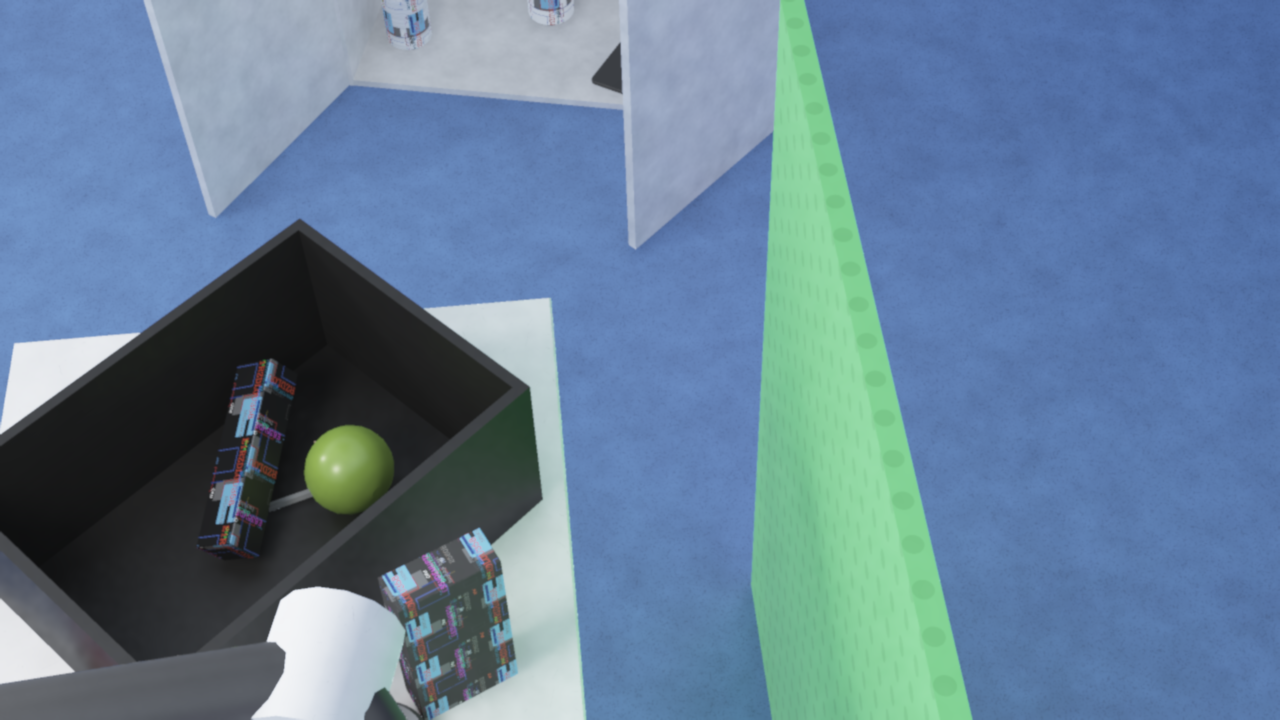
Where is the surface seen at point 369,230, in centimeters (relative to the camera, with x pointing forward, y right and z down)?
(270.3, -41.1, -19.7)

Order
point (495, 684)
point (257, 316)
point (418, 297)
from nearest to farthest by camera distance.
point (495, 684) → point (257, 316) → point (418, 297)

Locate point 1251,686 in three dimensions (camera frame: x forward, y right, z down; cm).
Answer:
(218.8, 75.1, 40.1)

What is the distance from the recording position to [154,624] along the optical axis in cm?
157.3

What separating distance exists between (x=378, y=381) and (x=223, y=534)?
23.7 cm

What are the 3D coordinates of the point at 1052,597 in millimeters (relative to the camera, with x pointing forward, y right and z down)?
(2273, 527, 303)

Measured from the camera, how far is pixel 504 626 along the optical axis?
1.469m

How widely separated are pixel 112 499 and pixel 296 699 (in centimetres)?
69.5

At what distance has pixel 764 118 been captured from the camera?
9.085 ft

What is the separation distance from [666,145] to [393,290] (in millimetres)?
1043

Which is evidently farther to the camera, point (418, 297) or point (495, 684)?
point (418, 297)

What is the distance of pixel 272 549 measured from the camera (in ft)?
5.315

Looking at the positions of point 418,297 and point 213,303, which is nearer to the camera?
point 213,303

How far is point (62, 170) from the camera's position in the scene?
110.20 inches

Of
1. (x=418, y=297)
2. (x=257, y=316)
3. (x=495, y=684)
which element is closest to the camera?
(x=495, y=684)

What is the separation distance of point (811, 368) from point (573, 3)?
5.137 feet

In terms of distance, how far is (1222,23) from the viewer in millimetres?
2956

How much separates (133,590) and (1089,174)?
169.6 centimetres

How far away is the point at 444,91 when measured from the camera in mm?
2887

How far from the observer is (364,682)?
1037mm

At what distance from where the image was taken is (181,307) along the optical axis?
1.584 meters

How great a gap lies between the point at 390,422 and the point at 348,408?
0.046 meters

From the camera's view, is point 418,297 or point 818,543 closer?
point 818,543
